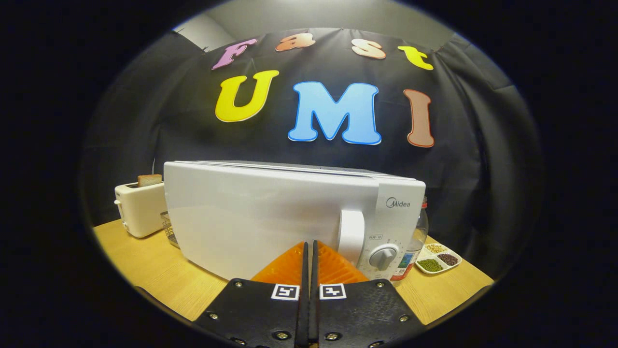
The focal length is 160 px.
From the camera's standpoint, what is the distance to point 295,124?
51.5cm

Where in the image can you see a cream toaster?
(140, 208)

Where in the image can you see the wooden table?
(145, 261)

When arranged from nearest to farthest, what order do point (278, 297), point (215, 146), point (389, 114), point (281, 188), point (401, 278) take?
point (278, 297) < point (281, 188) < point (401, 278) < point (389, 114) < point (215, 146)

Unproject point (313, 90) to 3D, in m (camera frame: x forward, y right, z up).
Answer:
(0.498, 0.000, 0.383)

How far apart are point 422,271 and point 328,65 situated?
0.848 m

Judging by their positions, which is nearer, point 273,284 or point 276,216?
point 273,284

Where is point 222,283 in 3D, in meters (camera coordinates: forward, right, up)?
(0.197, -0.171, -0.223)

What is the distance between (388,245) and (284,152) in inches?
18.23

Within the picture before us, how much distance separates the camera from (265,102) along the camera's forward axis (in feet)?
1.694

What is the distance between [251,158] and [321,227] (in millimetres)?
482

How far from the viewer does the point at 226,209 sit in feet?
0.516

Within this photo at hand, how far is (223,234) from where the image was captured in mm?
166

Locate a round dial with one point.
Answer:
(384,256)

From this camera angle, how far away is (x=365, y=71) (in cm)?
47.0

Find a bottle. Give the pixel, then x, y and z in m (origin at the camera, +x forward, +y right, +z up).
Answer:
[415, 241], at (0.202, 0.168, -0.116)

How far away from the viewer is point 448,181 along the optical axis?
1.572 feet

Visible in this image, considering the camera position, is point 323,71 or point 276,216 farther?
point 323,71

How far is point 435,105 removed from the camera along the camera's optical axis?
0.455 meters

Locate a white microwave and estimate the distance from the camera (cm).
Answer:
(270,212), 15.0 cm

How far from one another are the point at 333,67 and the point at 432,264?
82.8 cm

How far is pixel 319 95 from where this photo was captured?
49.7 cm

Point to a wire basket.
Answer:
(170, 230)
